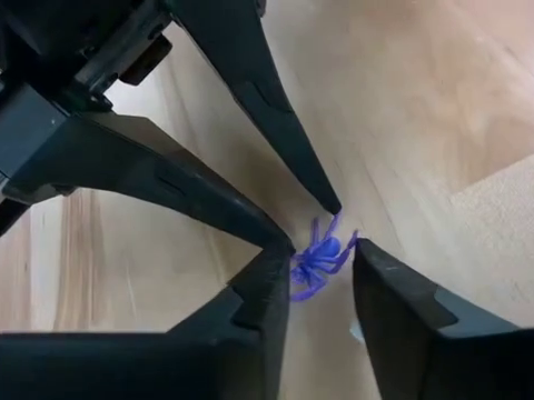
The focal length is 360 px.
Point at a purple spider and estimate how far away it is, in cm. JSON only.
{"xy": [319, 260], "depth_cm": 11.9}
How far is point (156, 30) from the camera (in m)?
0.107
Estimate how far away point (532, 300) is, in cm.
9.6
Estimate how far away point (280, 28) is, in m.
0.168
